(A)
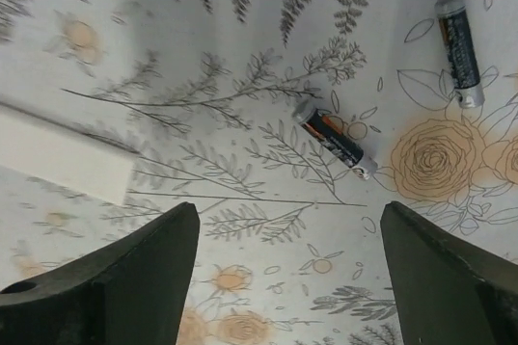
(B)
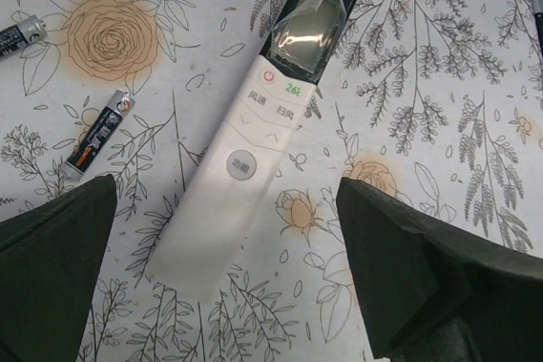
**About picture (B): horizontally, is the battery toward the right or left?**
left

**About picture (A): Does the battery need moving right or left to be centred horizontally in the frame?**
left

